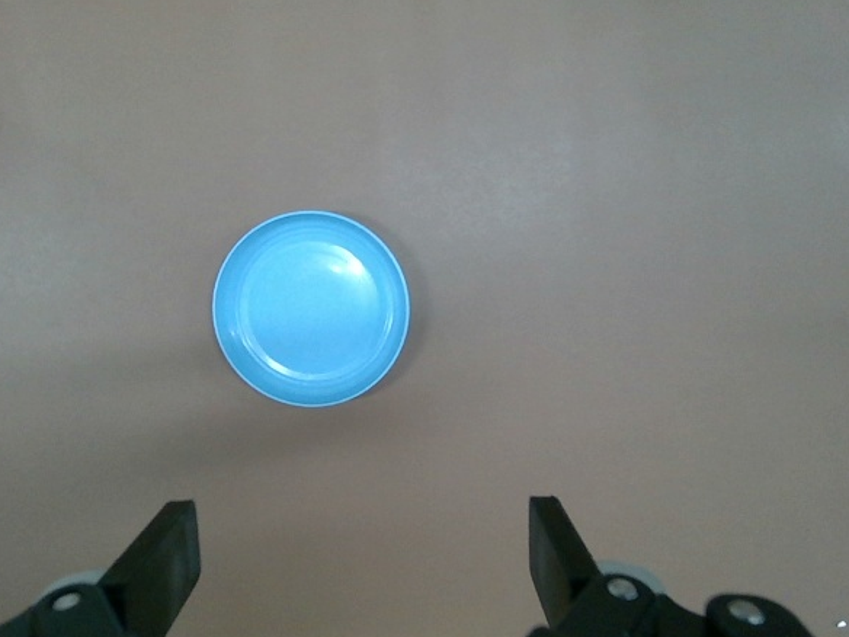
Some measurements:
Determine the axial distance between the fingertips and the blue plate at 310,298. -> 16.6 in
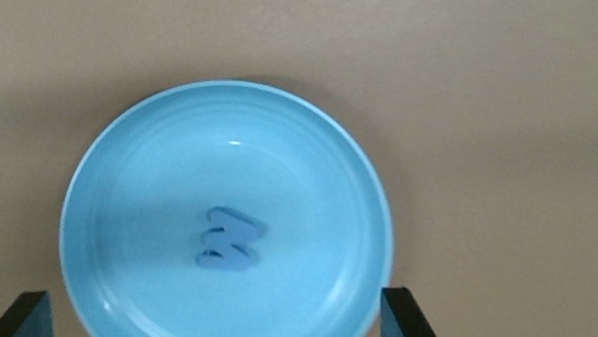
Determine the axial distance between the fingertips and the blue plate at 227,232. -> 7.0 in
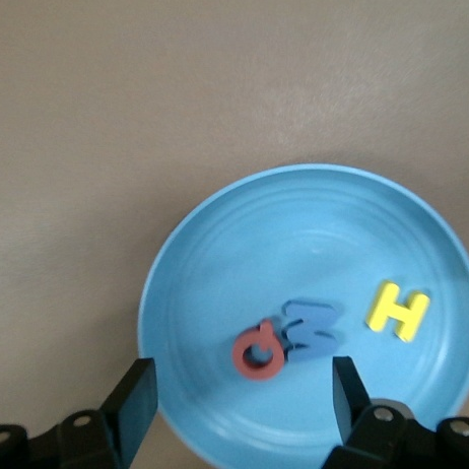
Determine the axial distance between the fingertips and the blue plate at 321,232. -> 3.0 in
